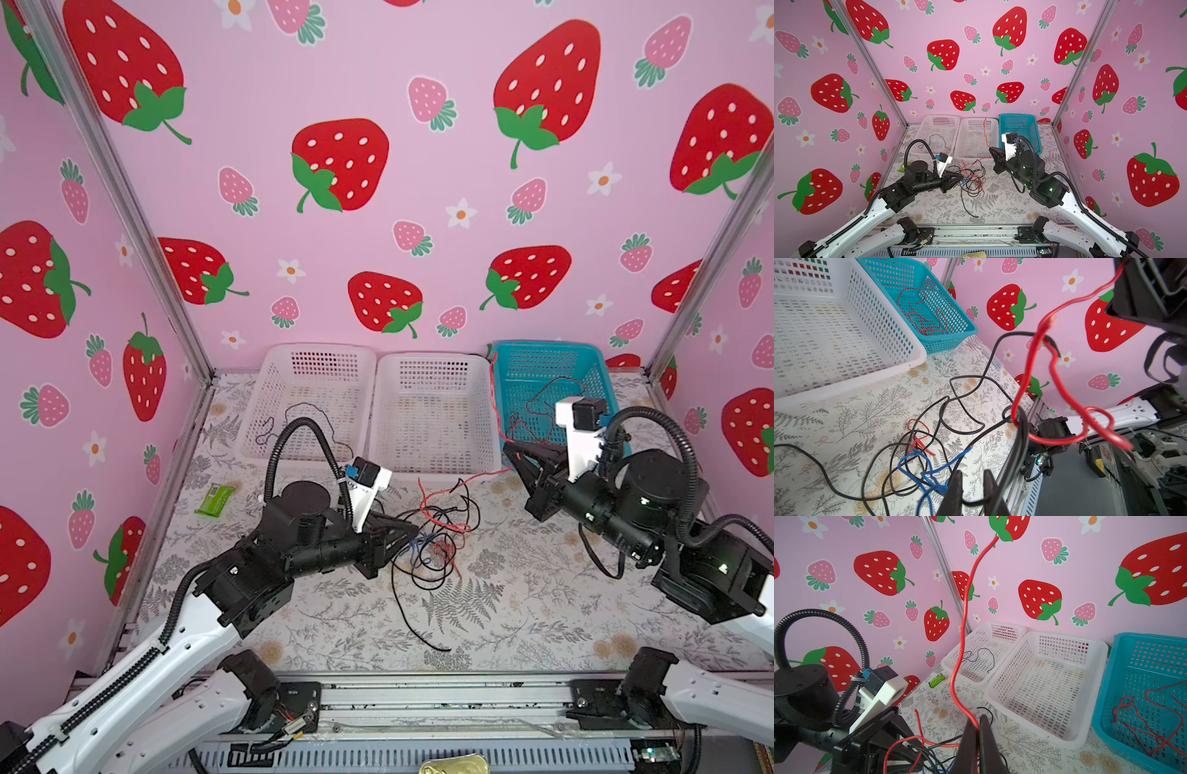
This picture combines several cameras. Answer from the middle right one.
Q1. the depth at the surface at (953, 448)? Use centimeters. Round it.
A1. approx. 35 centimeters

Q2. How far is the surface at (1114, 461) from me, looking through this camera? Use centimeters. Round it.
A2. approx. 85 centimeters

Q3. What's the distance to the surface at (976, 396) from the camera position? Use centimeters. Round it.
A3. approx. 50 centimeters

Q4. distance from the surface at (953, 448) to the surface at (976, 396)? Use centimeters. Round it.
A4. approx. 19 centimeters

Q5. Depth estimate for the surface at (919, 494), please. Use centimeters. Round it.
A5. approx. 27 centimeters

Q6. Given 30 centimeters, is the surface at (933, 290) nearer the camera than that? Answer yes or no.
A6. no

